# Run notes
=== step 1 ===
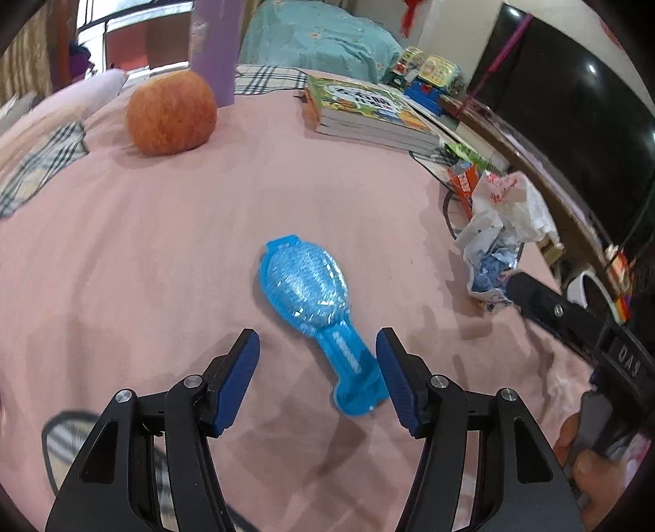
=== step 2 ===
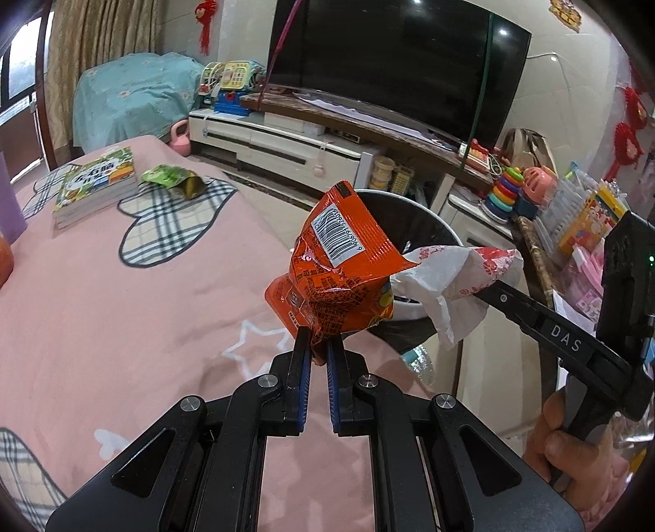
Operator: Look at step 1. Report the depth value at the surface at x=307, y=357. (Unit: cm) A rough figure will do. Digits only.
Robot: 12
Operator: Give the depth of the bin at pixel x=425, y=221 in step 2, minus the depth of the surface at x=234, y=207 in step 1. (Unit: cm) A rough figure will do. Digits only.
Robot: 17
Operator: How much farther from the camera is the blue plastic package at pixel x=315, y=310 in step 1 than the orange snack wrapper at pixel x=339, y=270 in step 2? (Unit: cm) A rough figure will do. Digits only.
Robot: 2
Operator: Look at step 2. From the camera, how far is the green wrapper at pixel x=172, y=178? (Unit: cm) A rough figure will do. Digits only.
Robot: 30
